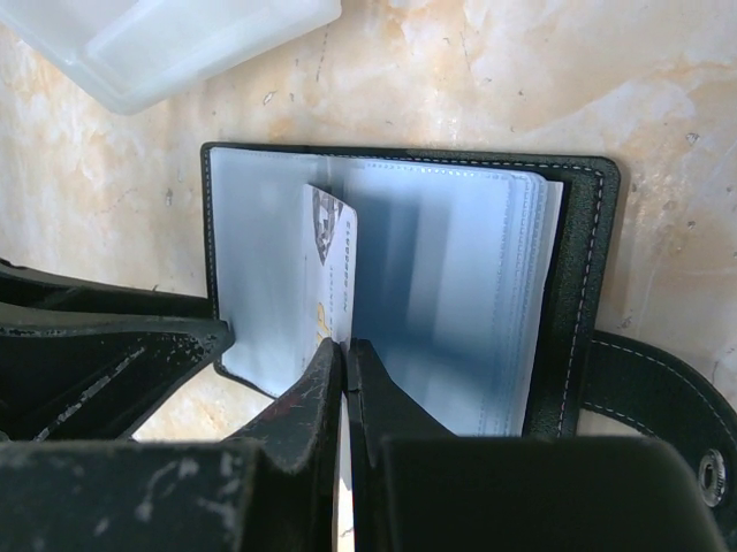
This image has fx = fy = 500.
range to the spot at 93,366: 6.9 in
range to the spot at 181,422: 10.7 in
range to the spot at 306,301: 6.9 in
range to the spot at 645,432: 4.6 in
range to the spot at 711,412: 4.1 in
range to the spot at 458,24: 5.4 in
